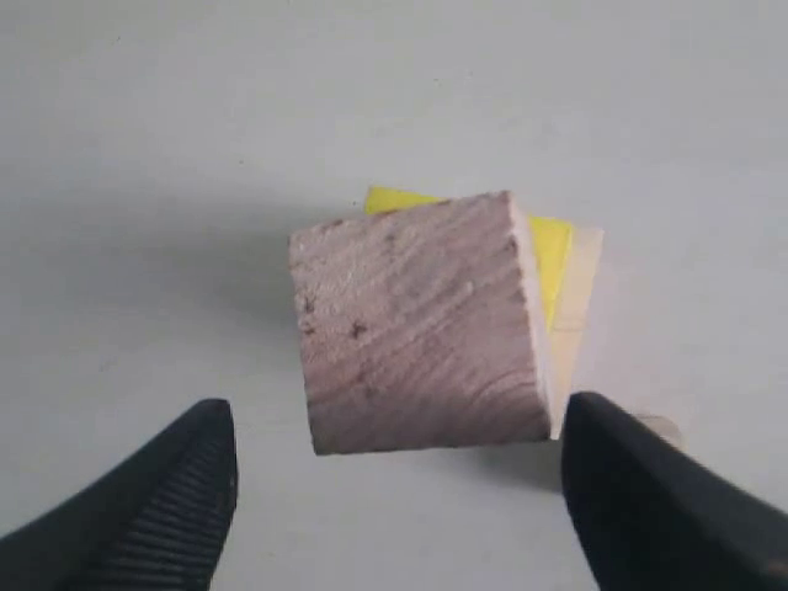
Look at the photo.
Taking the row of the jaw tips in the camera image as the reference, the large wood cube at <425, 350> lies above it.
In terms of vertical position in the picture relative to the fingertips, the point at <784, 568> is further down.
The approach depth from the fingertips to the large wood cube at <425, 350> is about 0.006 m.
